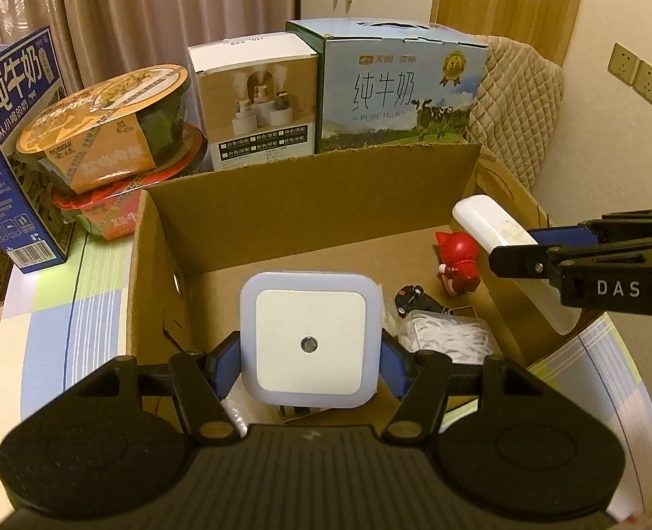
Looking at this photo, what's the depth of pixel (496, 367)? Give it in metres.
0.083
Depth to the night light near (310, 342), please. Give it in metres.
0.136
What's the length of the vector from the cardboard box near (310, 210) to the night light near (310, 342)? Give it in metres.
0.186
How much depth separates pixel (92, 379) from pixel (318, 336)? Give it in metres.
0.066
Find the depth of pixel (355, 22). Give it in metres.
0.333
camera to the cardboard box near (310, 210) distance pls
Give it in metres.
0.302
